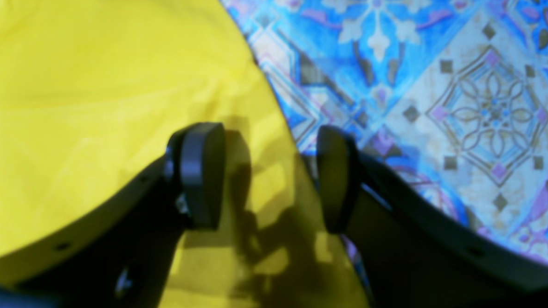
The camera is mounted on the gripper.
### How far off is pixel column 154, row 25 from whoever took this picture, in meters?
0.13 meters

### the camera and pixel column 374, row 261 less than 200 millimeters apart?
yes

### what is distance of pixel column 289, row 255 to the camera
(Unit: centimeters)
13 centimeters

